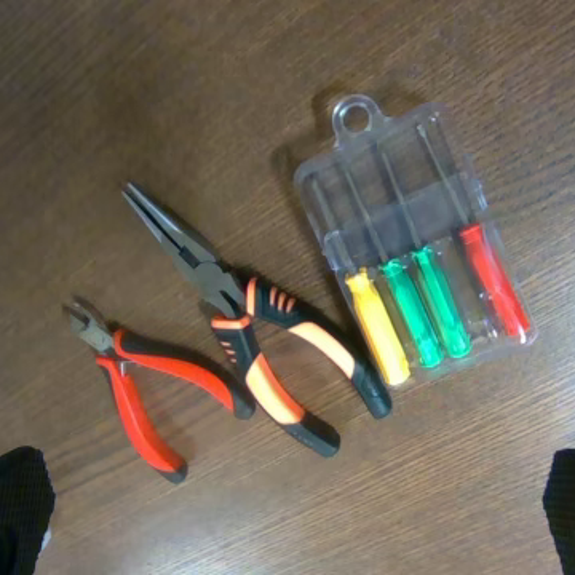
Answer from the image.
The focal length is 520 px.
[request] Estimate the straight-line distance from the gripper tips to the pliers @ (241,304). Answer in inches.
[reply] 6.4
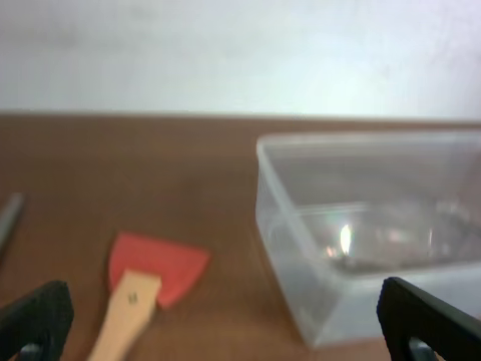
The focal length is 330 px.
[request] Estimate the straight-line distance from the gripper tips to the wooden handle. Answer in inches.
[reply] 7.8
